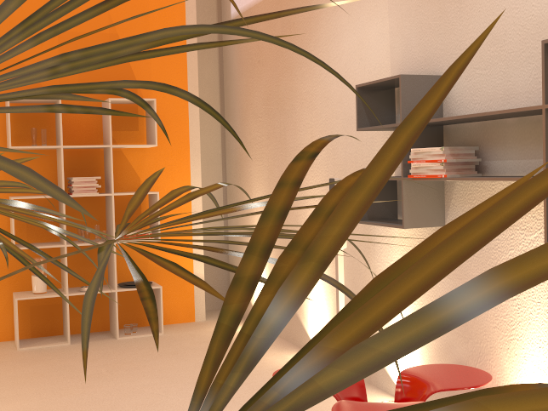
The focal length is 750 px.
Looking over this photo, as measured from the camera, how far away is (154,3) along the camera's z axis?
6.69m

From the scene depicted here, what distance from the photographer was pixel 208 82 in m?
7.42

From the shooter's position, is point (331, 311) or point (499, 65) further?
point (331, 311)

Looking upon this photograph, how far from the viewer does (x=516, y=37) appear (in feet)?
11.1

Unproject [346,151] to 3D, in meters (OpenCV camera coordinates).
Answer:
(0.48, -0.35, 4.96)

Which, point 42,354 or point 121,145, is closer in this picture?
point 42,354

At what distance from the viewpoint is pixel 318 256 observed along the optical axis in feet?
2.37

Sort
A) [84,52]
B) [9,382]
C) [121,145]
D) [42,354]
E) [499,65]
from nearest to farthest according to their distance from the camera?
[84,52], [499,65], [9,382], [42,354], [121,145]

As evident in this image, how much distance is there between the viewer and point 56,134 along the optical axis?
6328mm

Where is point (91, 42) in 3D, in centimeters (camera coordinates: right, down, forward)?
(-158, -141, 651)

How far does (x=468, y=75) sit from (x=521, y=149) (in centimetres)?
53

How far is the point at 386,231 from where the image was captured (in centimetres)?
453

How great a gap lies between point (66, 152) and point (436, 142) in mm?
3650

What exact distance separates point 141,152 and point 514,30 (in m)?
4.02

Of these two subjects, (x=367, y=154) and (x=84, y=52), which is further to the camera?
(x=367, y=154)

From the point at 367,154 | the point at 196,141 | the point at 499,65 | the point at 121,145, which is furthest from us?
the point at 196,141

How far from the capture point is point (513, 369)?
3.51 metres

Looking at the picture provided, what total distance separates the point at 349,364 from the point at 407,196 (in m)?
3.30

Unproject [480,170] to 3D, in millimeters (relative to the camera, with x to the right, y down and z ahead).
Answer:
(1004, -170, 3670)

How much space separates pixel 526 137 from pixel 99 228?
13.8 ft

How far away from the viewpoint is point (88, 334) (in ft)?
5.87

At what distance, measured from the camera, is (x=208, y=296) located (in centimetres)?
750

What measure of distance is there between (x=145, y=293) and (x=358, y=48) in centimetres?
373
